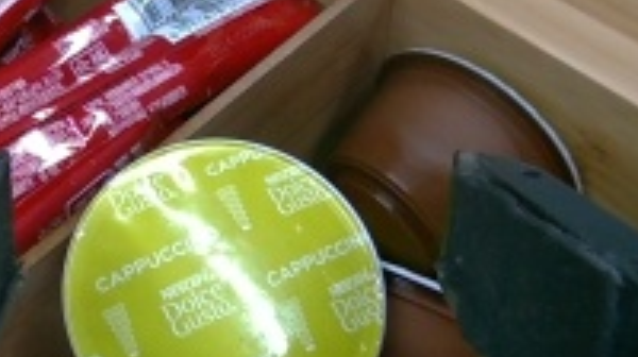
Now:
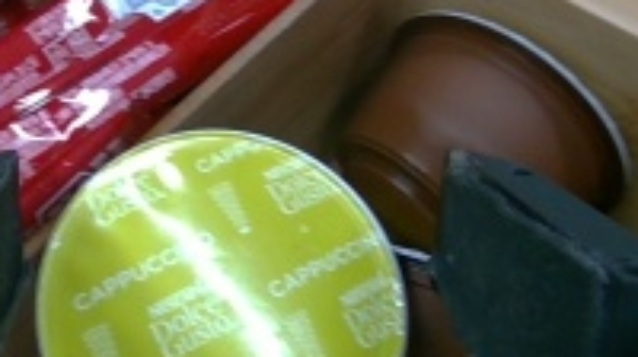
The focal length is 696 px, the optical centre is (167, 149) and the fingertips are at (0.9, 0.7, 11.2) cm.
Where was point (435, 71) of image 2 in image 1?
[416, 101]
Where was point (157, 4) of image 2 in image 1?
[173, 28]
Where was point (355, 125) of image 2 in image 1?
[344, 147]
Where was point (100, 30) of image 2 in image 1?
[120, 48]
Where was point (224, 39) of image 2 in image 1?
[232, 63]
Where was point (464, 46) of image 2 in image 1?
[442, 80]
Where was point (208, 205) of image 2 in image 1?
[215, 205]
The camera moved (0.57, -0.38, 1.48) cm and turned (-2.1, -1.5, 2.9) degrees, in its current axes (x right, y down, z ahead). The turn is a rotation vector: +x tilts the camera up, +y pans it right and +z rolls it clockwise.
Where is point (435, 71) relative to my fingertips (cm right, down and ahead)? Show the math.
In image 1: (416, 101)
Lens distortion: small
With the camera's turn undone = (416, 101) rotated by (2.1, 1.5, -2.9) degrees = (434, 62)
Shift in y = 62 - 71 = -9 px, too small to triangulate
Estimated depth ≈ 12.6 cm
Right of the camera = (x - centre x) × depth / focal length = (435 - 167) × 12.6 / 696 = 4.9 cm
Down from the camera = (y - centre y) × depth / focal length = (71 - 149) × 12.6 / 696 = -1.4 cm
Offset = (right, down, depth) - fingertips = (4.9, -1.4, 12.6) - (0.9, 0.7, 11.2) = (4.0, -2.1, 1.4) cm
Is that point where the fingertips would close? no
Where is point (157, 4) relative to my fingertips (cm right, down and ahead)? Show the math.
In image 1: (173, 28)
Lens distortion: small
With the camera's turn undone = (173, 28) rotated by (2.1, 1.5, -2.9) degrees = (185, 1)
Shift in x = 185 - 157 = 28 px
Pixels from centre = 185 - 167 = 18 px
Depth = (focal length × move right - pixels from centre × move ahead) / shift = (696 × 0.57 - 18 × 1.48) / 28 = (396.72 - 26.64) / 28 = 370.08 / 28 = 13.2 cm
Right of the camera = (x - centre x) × depth / focal length = (157 - 167) × 13.2 / 696 = -0.2 cm
Down from the camera = (y - centre y) × depth / focal length = (4 - 149) × 13.2 / 696 = -2.8 cm
Offset = (right, down, depth) - fingertips = (-0.2, -2.8, 13.2) - (0.9, 0.7, 11.2) = (-1.1, -3.5, 2.0) cm
Is that point where the fingertips would close? no
